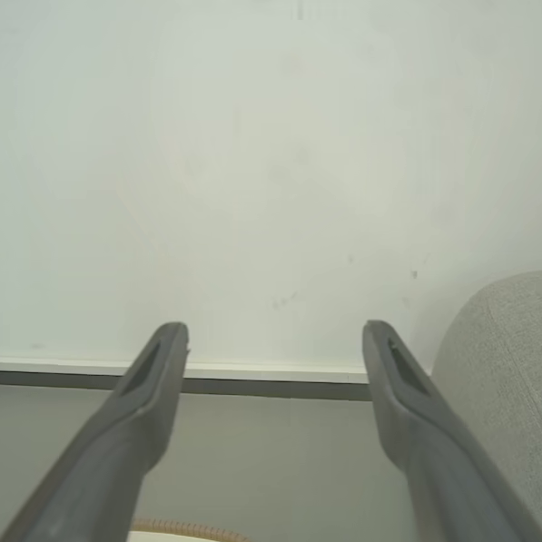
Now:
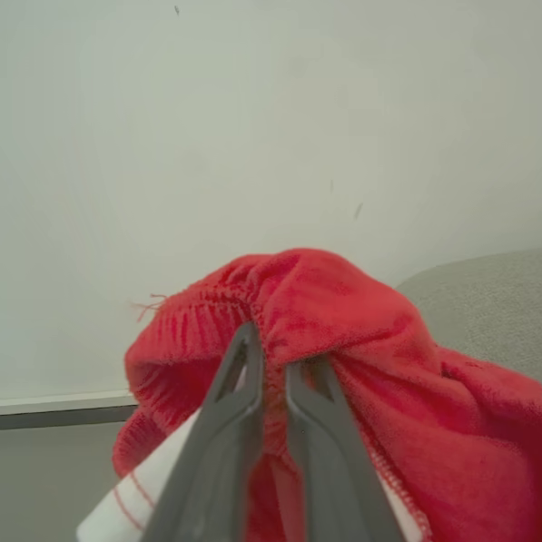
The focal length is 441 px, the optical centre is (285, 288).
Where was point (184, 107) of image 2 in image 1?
[292, 105]
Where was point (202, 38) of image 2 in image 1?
[318, 42]
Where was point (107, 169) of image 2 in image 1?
[213, 157]
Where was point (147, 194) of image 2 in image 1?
[246, 183]
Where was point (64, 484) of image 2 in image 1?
hidden
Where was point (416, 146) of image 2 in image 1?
[509, 156]
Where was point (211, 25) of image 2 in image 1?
[328, 31]
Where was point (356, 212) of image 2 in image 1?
[441, 216]
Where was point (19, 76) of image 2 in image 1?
[147, 68]
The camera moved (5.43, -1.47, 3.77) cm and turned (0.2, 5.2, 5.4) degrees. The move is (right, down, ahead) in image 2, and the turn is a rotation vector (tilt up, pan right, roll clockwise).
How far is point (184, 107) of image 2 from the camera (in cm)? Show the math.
Match in image 1: (292, 105)
Lens distortion: small
Without the rotation = (292, 105) rotated by (-0.2, -5.2, -5.4) degrees = (235, 108)
Shift in x = 235 - 184 = 51 px
Pixels from centre = 235 - 285 = -50 px
Depth = (focal length * move right - pixels from centre * move ahead) / shift = (441 * 5.43 - (-50) * 3.77) / 51 = (2394.63 - (-188.5)) / 51 = 2583.13 / 51 = 50.6 cm
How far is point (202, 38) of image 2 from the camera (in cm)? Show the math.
Match in image 1: (318, 42)
Lens distortion: small
Without the rotation = (318, 42) rotated by (-0.2, -5.2, -5.4) degrees = (255, 44)
Shift in x = 255 - 202 = 53 px
Pixels from centre = 255 - 285 = -30 px
Depth = (focal length * move right - pixels from centre * move ahead) / shift = (441 * 5.43 - (-30) * 3.77) / 53 = (2394.63 - (-113.1)) / 53 = 2507.73 / 53 = 47.3 cm
